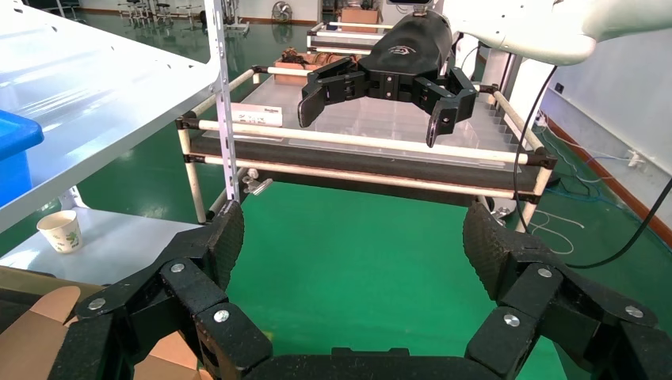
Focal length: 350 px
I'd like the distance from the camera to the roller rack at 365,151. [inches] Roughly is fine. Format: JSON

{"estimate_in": 41}

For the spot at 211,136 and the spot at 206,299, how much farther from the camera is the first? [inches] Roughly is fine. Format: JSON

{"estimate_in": 39}

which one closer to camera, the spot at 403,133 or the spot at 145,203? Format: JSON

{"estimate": "spot at 403,133"}

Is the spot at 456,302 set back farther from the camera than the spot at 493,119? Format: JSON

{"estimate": false}

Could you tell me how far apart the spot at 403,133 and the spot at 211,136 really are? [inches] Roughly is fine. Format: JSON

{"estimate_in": 24}

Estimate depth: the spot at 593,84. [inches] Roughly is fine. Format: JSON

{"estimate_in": 102}

